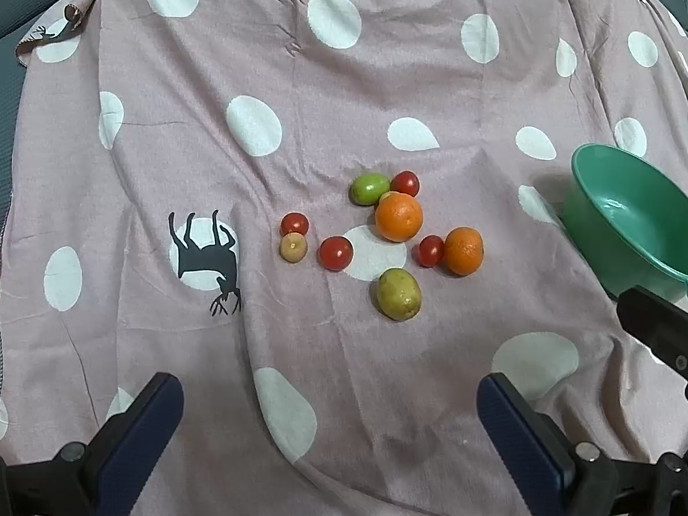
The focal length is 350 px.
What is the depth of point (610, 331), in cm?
21.6
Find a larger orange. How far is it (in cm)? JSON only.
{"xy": [398, 214], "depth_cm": 31.3}
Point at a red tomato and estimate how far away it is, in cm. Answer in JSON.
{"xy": [334, 253], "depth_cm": 30.9}
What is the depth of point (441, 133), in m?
0.422
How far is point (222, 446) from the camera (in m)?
0.220
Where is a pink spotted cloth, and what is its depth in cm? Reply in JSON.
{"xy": [331, 490], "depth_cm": 18.2}
